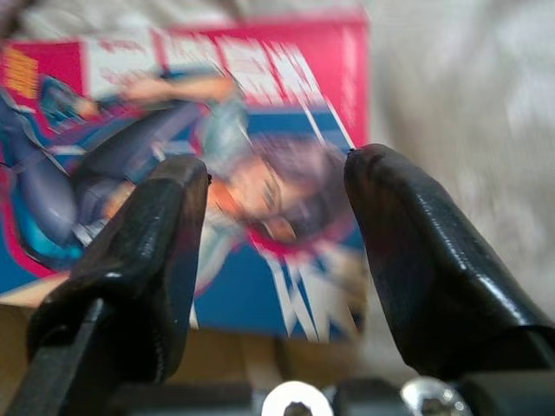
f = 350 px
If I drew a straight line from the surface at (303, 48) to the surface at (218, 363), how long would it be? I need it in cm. 15 cm
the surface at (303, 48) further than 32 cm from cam No
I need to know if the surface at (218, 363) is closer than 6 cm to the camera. No
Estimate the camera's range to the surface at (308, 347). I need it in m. 0.13 m
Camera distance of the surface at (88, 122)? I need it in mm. 174 mm
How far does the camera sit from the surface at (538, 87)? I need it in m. 0.15 m
